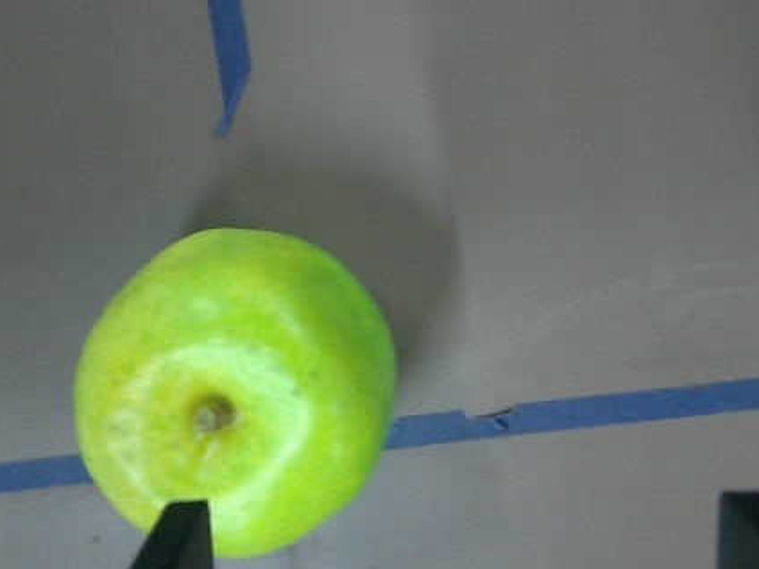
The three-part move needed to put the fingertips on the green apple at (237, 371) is 5 centimeters to the left, 2 centimeters up and 4 centimeters forward.
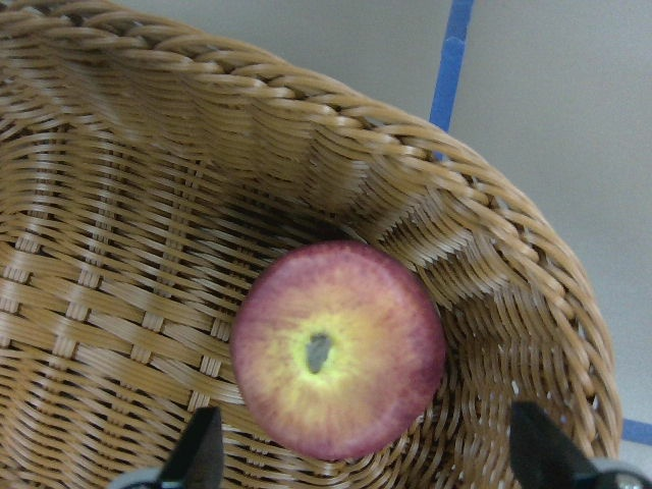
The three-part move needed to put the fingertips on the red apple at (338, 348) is 1 centimeter to the left, 2 centimeters up and 1 centimeter forward.
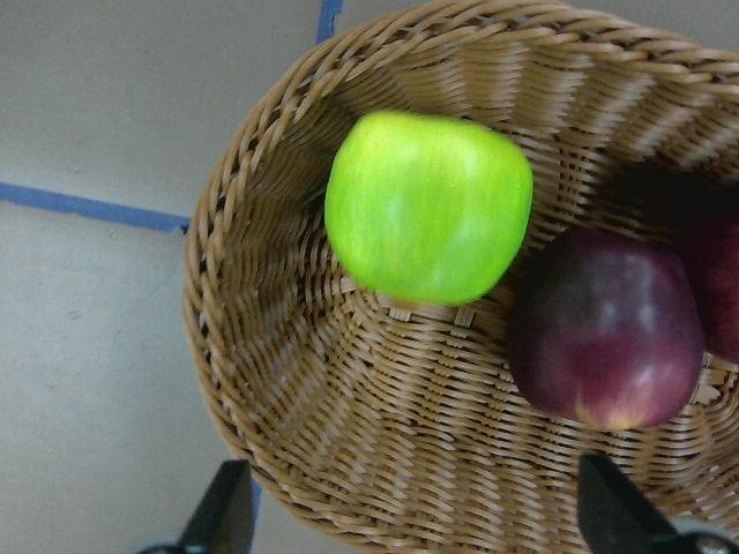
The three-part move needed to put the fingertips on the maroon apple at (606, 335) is 8 centimeters to the right, 3 centimeters up and 5 centimeters forward.
